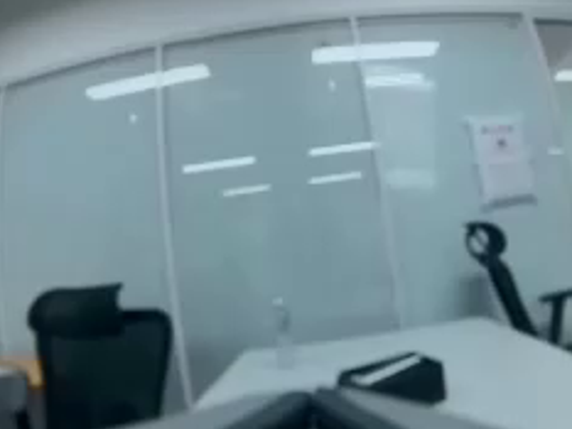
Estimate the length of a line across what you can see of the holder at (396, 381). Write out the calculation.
Actual span ≈ 19.7 cm
Edges: (357, 365), (444, 382)
Span in the image = sqrt((444 - 357)^2 + (382 - 365)^2) = 89 px
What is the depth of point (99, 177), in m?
1.846
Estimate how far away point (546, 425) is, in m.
0.540
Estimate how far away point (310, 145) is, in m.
1.845
